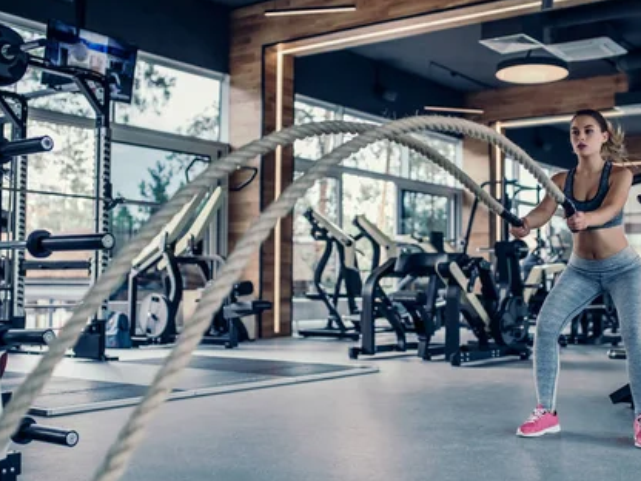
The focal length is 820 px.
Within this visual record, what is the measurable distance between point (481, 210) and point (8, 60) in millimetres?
10876

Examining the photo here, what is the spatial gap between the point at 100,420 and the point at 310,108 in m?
7.34

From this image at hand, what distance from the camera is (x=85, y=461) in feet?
9.31

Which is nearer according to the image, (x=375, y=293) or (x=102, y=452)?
(x=102, y=452)

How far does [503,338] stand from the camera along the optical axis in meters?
6.76

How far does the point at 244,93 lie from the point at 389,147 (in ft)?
10.6

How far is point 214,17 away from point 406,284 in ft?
12.2

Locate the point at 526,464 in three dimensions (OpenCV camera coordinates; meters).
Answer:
(0.69, 0.75, 2.72)

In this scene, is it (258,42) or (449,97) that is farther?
(449,97)

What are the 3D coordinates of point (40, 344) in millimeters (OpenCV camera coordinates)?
(-778, 290, 2359)

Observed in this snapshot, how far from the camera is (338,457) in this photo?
2.88 metres

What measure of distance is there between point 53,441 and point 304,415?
148cm

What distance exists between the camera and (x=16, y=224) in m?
5.46

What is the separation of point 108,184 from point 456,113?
807 cm

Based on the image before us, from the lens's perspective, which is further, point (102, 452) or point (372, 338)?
point (372, 338)

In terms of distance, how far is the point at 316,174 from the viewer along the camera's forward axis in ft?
4.43

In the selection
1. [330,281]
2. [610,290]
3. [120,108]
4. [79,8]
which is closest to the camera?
[610,290]

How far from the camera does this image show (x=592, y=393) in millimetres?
4467

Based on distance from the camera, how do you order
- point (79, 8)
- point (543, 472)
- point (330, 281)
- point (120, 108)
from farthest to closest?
1. point (330, 281)
2. point (120, 108)
3. point (79, 8)
4. point (543, 472)

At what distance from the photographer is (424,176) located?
1258 cm

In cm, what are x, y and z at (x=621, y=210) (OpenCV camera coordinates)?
(113, -11, 303)

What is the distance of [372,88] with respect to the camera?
446 inches

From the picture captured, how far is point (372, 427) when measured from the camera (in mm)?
3462
